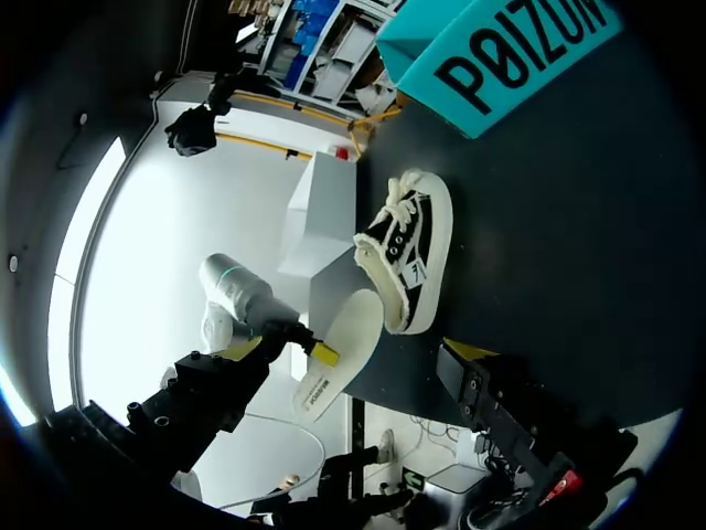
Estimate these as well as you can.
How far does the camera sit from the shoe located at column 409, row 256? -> Approximately 30.9 centimeters.
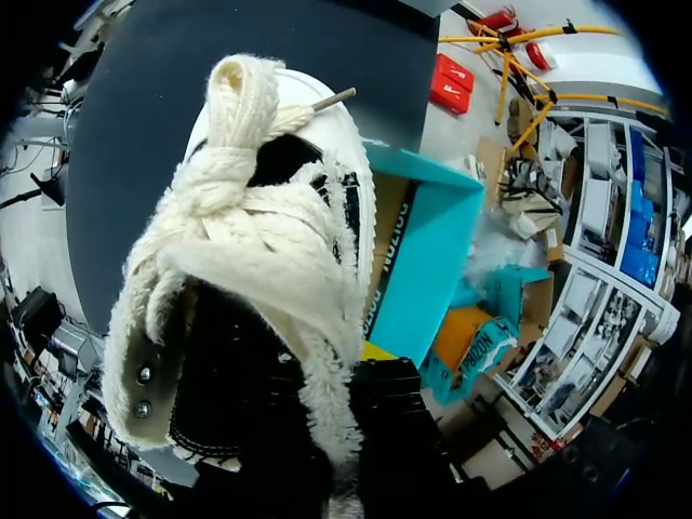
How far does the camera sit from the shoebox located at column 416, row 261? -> Approximately 31.7 centimeters.
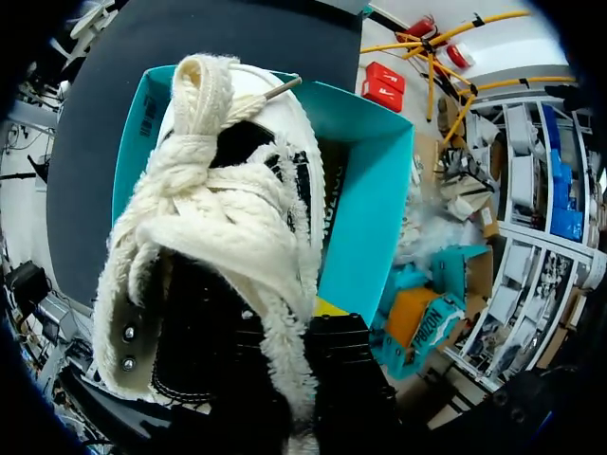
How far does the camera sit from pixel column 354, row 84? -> Approximately 31.0 centimeters.
